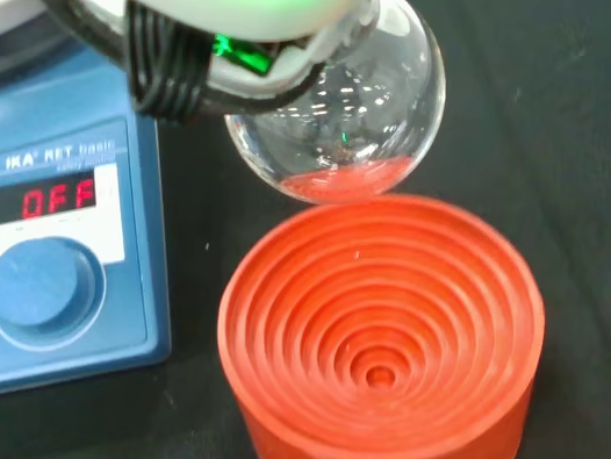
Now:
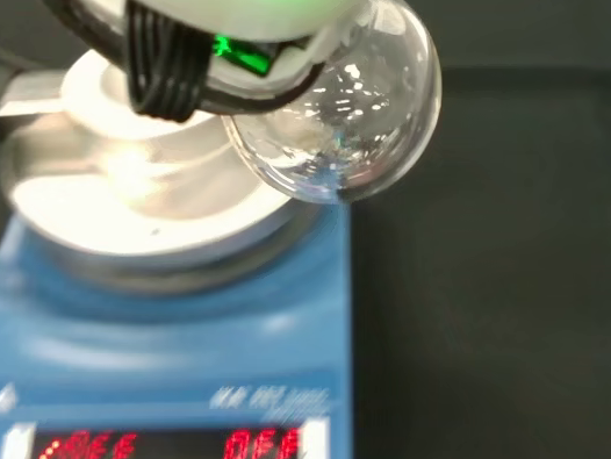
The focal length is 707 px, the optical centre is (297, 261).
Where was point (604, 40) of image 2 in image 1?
out of view
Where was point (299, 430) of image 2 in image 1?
[92, 178]
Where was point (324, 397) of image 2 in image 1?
[118, 147]
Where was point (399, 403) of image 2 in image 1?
[226, 182]
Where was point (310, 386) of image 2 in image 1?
[104, 140]
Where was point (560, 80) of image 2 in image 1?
out of view
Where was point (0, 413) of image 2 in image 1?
out of view
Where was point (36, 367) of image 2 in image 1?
out of view
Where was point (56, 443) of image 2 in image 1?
out of view
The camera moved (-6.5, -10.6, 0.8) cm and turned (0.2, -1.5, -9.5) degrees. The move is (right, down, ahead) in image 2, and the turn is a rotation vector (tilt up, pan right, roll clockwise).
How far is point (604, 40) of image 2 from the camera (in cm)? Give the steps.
Same point in image 1: out of view, so can't triangulate
Estimated depth ~ 51.6 cm
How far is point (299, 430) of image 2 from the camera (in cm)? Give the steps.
Same point in image 1: (92, 178)
Lens distortion: small
Without the rotation = (92, 178) rotated by (-0.2, 1.5, 9.5) degrees = (128, 150)
Parallax in y = 150 - 430 = -280 px
Pixels from centre = 150 - 261 = -111 px
Depth = (focal length * move down - pixels from centre * move ahead) / parallax = (707 * (-10.6) - (-111) * 0.8) / (-280) = (-7494.2 - (-88.8)) / (-280) = -7405.4 / (-280) = 26.4 cm
